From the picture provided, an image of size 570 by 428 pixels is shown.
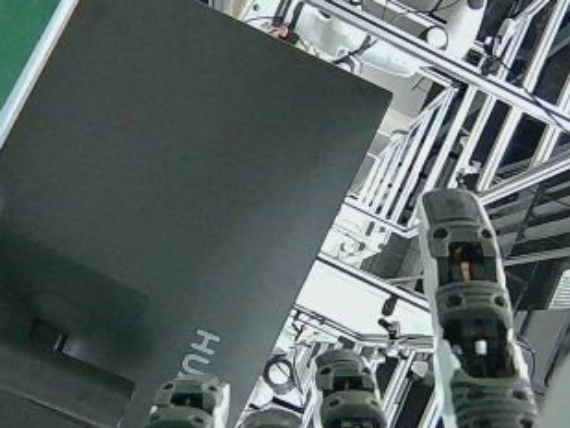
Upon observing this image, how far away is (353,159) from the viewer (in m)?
0.604

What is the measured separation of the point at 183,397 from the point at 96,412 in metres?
0.399

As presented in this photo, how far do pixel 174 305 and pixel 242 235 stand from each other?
0.248 ft

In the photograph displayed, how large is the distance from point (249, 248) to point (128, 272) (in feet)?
0.307

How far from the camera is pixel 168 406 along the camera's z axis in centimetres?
19.6

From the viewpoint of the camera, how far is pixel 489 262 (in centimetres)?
20.7

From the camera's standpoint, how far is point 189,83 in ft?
1.978

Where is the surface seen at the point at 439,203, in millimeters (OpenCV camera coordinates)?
(39, -3, 216)

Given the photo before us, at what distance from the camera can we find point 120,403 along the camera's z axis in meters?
0.582

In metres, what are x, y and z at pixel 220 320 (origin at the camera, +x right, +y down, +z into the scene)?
(-0.048, 0.079, 0.638)

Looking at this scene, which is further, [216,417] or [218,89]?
[218,89]

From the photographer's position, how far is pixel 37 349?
1.916ft

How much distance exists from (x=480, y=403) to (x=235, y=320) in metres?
0.464

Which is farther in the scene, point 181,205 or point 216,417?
point 181,205

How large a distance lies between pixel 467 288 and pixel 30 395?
1.444 ft

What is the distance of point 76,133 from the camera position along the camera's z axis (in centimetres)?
61.7

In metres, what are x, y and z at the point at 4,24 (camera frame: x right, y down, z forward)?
(-0.073, -0.049, 0.224)

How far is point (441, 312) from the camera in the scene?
0.203 m

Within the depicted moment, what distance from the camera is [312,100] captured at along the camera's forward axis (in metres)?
0.597

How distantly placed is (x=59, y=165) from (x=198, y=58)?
12.8cm
